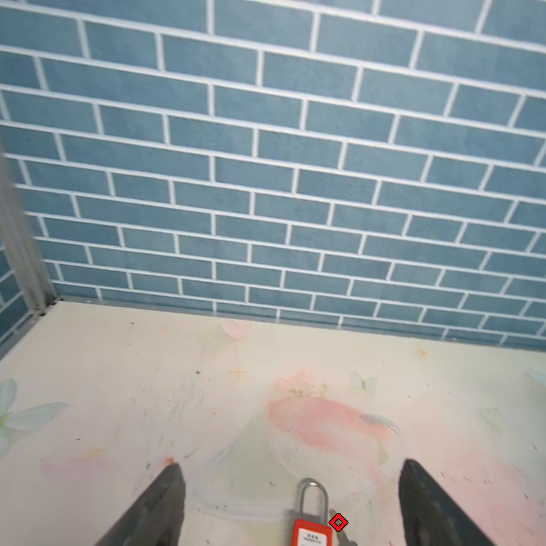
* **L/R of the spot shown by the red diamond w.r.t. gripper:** Right.
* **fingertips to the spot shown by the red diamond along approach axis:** 131 mm.
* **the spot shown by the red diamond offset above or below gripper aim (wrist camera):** 260 mm down.
